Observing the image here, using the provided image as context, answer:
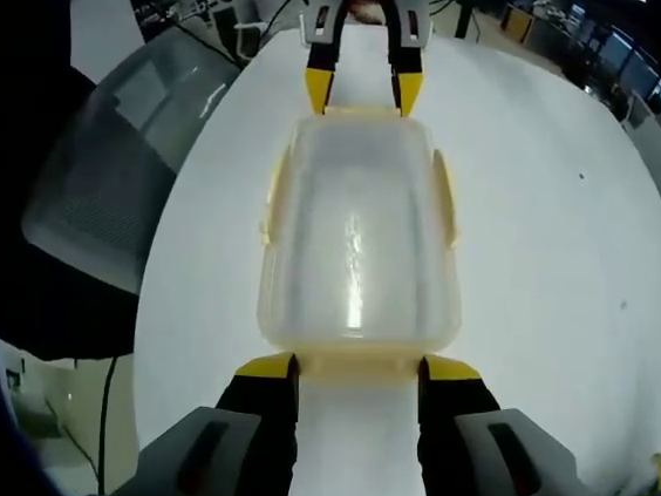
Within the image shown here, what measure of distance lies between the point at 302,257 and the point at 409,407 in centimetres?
14.7

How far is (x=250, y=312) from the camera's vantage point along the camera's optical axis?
0.653 ft

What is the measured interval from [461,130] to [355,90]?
15.6 cm

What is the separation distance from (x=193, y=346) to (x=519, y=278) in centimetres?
31.1

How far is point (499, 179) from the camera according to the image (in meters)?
0.228

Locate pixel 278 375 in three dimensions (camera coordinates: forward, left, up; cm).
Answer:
(8.8, 2.2, -5.0)

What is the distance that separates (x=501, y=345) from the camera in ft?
0.542

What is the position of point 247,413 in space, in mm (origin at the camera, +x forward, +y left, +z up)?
(63, 28, -52)

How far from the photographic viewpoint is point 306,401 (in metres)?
0.167

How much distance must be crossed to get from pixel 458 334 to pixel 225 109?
1.363ft

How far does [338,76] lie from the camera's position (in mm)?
323

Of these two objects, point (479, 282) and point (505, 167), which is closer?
point (479, 282)

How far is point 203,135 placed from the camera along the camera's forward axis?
29.7 cm

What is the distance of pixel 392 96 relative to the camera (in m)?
0.291

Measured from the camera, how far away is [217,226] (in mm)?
234

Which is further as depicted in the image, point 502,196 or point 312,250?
point 502,196

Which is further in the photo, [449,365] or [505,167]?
[505,167]

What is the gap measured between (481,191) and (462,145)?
0.069 meters

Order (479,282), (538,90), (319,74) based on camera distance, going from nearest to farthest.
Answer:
(319,74) < (479,282) < (538,90)

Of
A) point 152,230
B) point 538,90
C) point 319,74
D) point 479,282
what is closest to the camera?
point 319,74

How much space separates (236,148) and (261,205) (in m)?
0.102

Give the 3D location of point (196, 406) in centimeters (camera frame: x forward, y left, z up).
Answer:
(16.9, 12.7, -14.3)

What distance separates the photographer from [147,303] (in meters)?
0.211
